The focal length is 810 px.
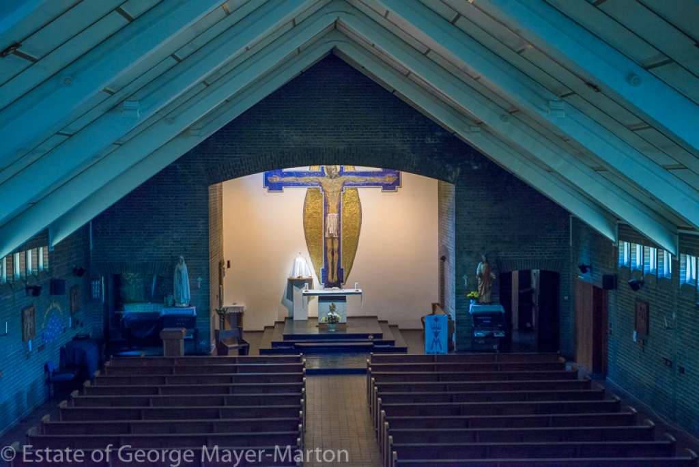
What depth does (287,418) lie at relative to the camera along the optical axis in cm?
1077

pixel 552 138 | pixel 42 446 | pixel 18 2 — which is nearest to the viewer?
pixel 18 2

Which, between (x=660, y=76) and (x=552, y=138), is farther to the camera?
(x=552, y=138)

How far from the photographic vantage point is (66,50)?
24.4ft

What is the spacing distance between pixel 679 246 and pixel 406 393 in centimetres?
476

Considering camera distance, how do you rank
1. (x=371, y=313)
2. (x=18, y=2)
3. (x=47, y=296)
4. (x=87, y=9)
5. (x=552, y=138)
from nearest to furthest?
1. (x=18, y=2)
2. (x=87, y=9)
3. (x=552, y=138)
4. (x=47, y=296)
5. (x=371, y=313)

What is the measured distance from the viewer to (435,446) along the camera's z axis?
31.3ft

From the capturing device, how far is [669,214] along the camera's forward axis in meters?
12.0

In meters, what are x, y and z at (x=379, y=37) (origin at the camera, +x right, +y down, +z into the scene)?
(0.45, -2.99, 12.37)

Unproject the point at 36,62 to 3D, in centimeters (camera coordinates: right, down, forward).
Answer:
(-276, -151, 718)

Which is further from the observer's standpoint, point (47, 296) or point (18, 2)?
point (47, 296)

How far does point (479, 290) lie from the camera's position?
17.4 meters

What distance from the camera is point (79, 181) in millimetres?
11922

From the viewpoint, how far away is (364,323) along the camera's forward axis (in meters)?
19.9

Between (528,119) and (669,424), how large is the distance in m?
5.42

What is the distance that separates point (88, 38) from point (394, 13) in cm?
409

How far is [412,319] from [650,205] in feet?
31.6

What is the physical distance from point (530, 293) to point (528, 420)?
10415 mm

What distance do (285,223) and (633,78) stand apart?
13740 mm

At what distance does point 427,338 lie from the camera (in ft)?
54.6

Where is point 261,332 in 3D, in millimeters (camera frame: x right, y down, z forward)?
(-2222, 2516, 20578)

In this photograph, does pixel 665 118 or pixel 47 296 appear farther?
pixel 47 296

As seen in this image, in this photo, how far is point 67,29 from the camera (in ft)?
23.1
